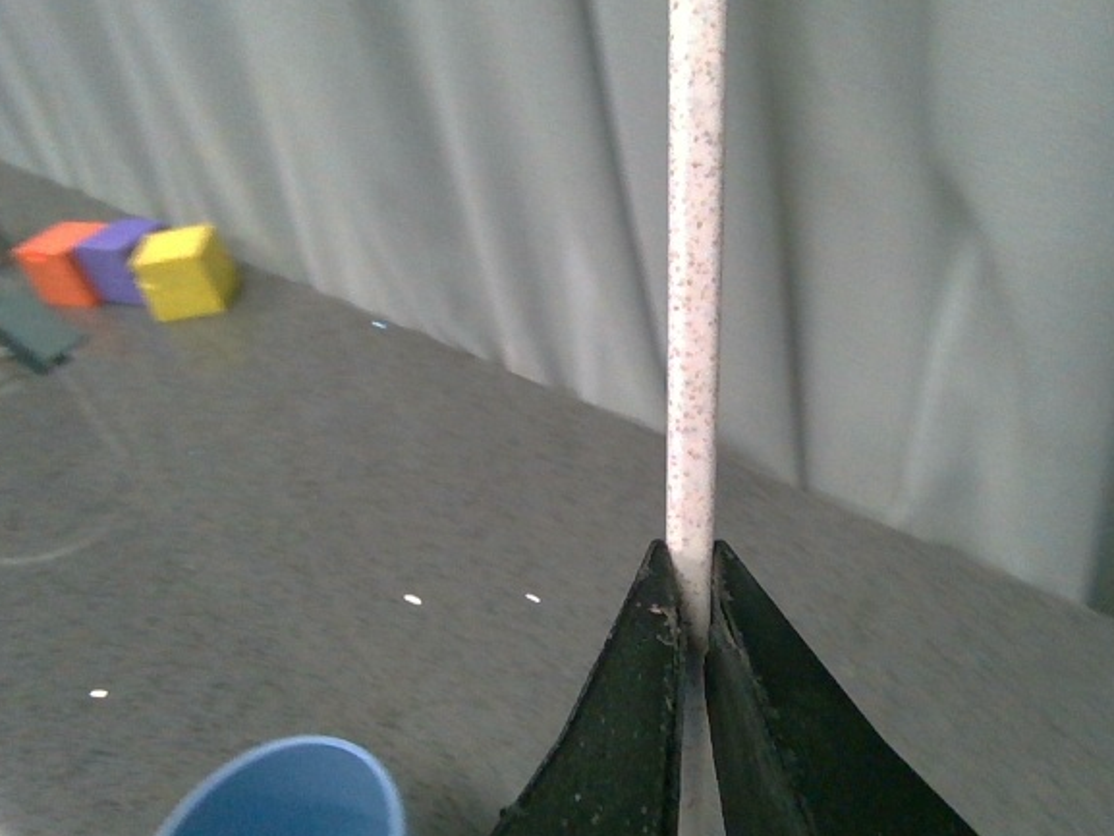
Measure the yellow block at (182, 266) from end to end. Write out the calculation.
Actual size ≈ 8.4 cm
Opposite edges: (173, 228), (195, 316)
Size in pixels = √((195 − 173)² + (316 − 228)²) = 91 px
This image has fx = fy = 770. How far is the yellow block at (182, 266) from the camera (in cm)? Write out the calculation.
Distance from the camera = focal length × actual size / size in pixels = 770 × 8.4 / 91 = 71.1 cm
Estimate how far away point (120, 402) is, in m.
0.610
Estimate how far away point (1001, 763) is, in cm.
32.0
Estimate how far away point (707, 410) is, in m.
0.087
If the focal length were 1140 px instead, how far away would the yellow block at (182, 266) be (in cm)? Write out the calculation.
Distance from the camera = focal length × actual size / size in pixels = 1140 × 8.4 / 91 = 105.2 cm
